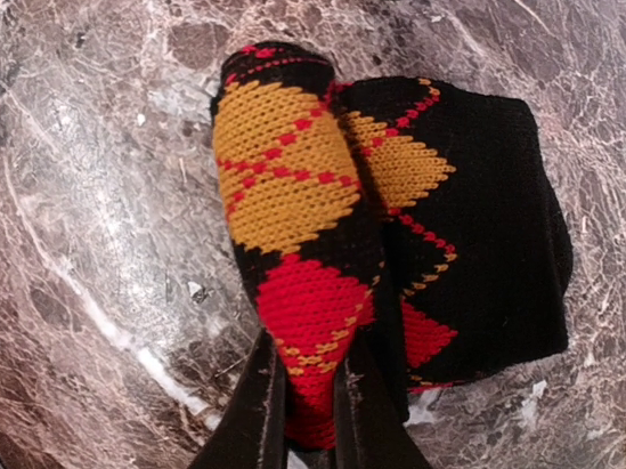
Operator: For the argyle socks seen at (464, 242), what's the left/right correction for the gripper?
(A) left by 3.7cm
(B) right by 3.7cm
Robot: B
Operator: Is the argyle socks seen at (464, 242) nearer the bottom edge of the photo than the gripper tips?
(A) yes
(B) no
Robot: B
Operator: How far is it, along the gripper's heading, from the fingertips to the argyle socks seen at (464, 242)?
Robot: 1.9cm
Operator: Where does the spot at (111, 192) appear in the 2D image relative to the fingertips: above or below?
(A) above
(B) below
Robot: A
